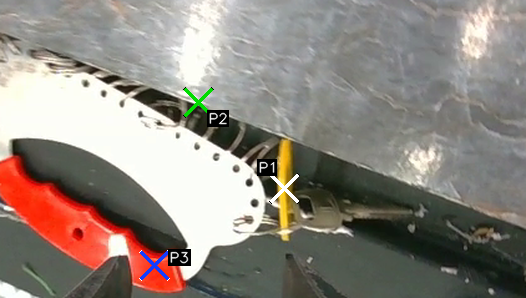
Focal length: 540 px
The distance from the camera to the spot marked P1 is 22.4 cm.
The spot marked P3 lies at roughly 25.5 cm from the camera.
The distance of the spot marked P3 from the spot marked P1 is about 8.0 cm.
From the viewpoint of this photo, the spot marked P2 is 23.3 cm away.
